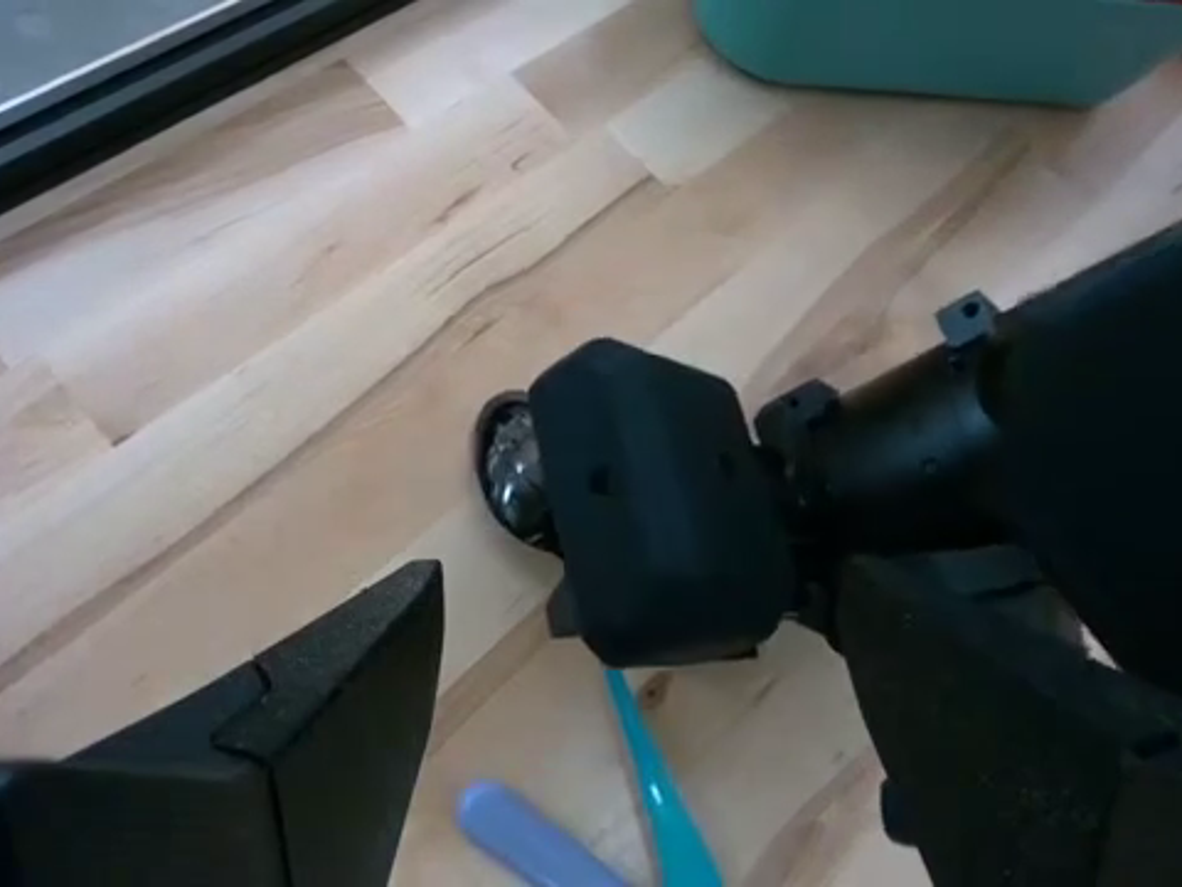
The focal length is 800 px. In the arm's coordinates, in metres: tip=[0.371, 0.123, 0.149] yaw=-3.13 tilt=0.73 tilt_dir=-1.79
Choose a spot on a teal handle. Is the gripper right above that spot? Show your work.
Teal handle: pixel (666, 809)
Going straight down, the gripper lands at: (507, 684)
Error right in the image ≈ 0.052 m
Error up in the image ≈ -0.038 m
Image right, in the arm's axes = (cos(yaw), sin(yaw)) = (cos(-3.13), sin(-3.13)) = (-1.000, -0.012)
Image up, in the arm's axes = (-sin(yaw), cos(yaw)) = (0.012, -1.000)
Move = error right · image right + error up · image up = 0.052 · (-1.000, -0.012) + (-0.038) · (0.012, -1.000) = (-0.052, 0.037) m
New position = tip + move = (0.371, 0.123) + (-0.052, 0.037) = (0.319, 0.160) m
Distance to move = √((-0.052)² + 0.037²) = 0.064 m
Lined up (within 0.02 m)? 0.064 ≥ 0.02, so no
